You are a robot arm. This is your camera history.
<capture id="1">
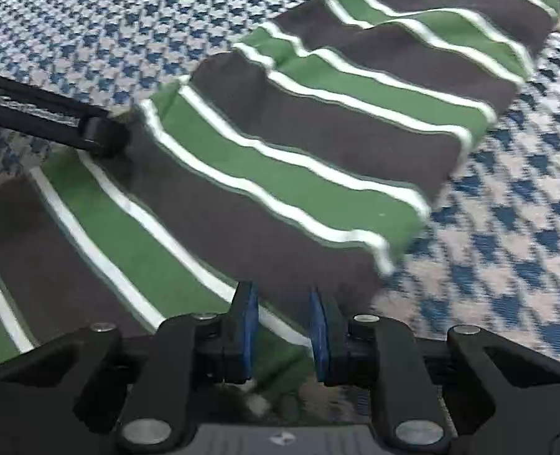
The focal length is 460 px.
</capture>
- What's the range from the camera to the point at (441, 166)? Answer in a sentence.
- In camera coordinates, the point at (441, 166) has a depth of 19.9 centimeters.
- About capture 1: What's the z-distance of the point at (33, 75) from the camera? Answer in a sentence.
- The point at (33, 75) sits 31.9 centimeters from the camera.
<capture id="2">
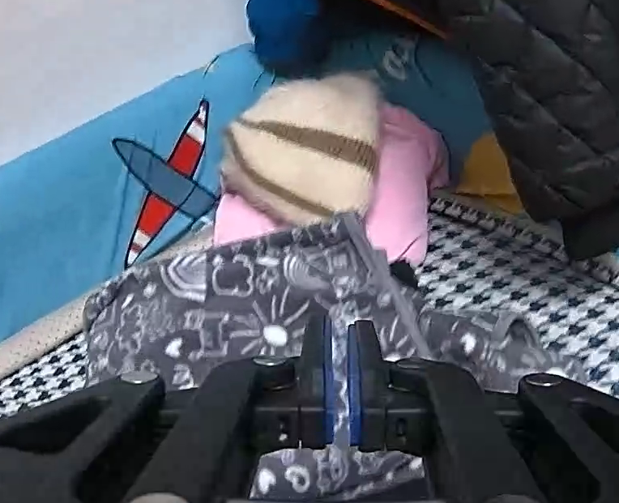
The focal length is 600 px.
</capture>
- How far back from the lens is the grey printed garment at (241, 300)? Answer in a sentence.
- The z-distance from the camera to the grey printed garment at (241, 300) is 40.8 centimeters.
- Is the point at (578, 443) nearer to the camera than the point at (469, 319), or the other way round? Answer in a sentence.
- For the point at (469, 319) versus the point at (578, 443), closer to the camera is the point at (578, 443).
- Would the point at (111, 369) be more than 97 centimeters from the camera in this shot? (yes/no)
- no
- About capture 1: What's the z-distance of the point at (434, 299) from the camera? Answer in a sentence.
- The depth of the point at (434, 299) is 17.7 centimeters.
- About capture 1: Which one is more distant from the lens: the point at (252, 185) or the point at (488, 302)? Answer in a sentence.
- Of the point at (252, 185) and the point at (488, 302), the more remote from the camera is the point at (252, 185).
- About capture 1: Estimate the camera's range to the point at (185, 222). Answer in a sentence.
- The camera sees the point at (185, 222) at a depth of 20.5 centimeters.
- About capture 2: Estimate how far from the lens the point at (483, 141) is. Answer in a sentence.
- The point at (483, 141) appears at a camera distance of 58.6 centimeters.
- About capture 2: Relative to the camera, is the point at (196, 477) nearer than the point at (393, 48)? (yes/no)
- yes
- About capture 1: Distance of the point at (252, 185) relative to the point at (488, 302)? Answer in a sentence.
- A straight line from the point at (488, 302) to the point at (252, 185) would be 11.8 centimeters long.
